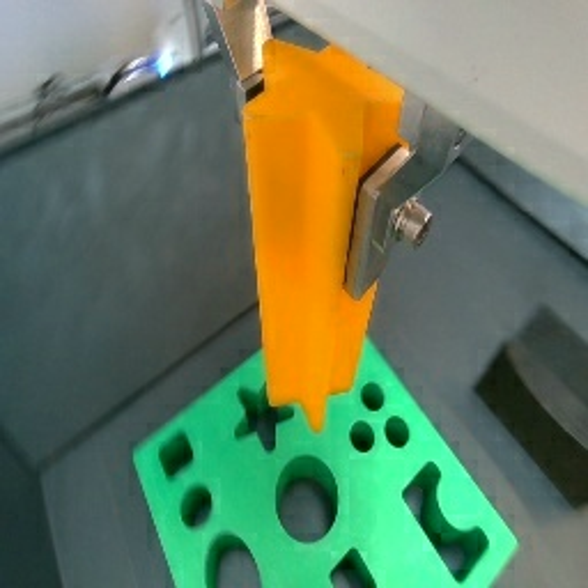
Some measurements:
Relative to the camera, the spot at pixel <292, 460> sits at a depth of 12.2 inches.
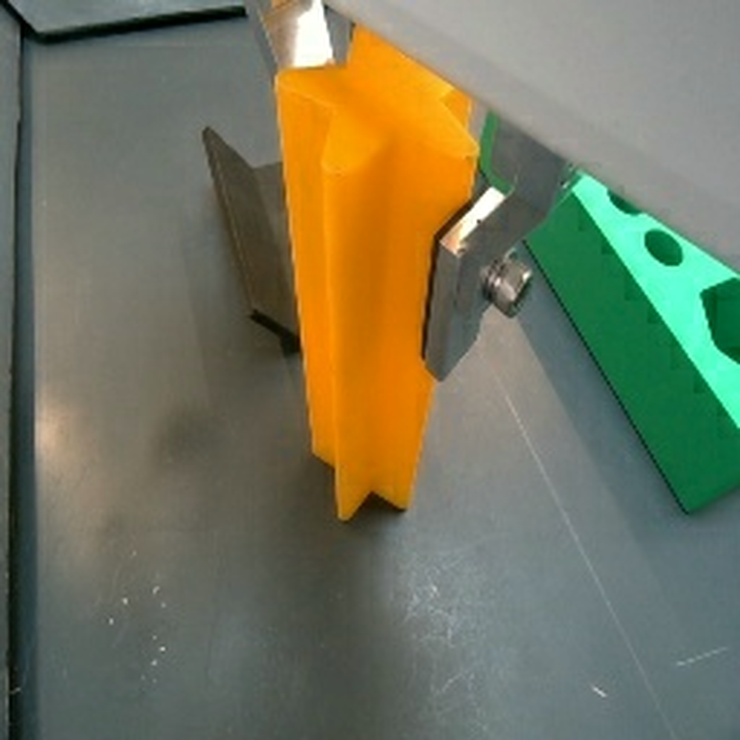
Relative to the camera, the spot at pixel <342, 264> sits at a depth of 5.0 inches.
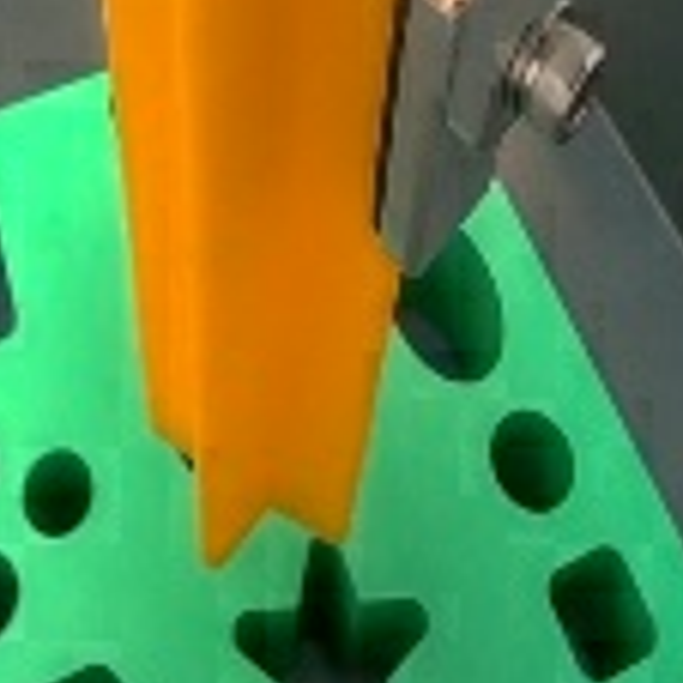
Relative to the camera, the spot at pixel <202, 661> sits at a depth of 10.6 inches.
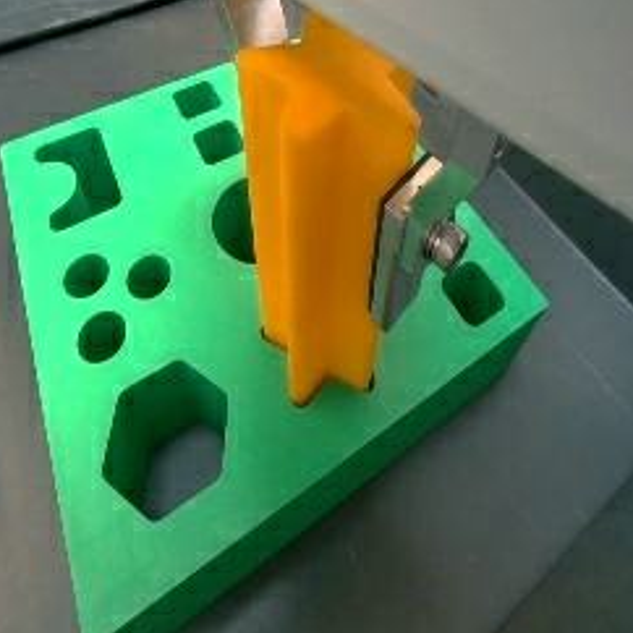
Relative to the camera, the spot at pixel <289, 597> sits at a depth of 7.3 inches.
